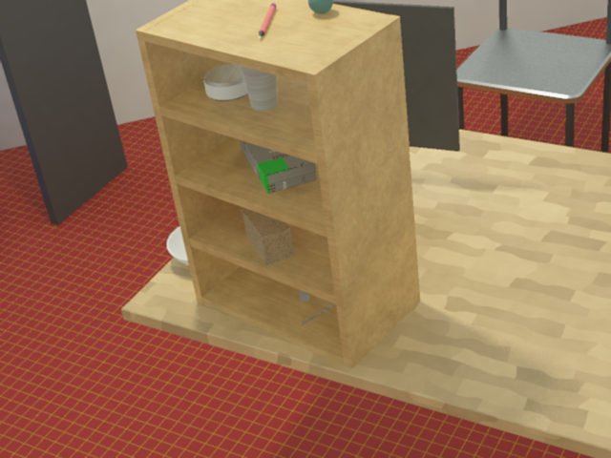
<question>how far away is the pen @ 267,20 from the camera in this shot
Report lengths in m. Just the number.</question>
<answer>1.76</answer>
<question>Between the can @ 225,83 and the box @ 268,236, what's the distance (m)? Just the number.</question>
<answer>0.29</answer>
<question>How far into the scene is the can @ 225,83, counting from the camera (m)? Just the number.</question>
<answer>1.85</answer>
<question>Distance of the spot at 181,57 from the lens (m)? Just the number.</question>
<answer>1.90</answer>
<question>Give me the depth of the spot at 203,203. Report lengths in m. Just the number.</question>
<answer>2.06</answer>
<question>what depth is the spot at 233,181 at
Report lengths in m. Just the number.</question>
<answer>1.93</answer>
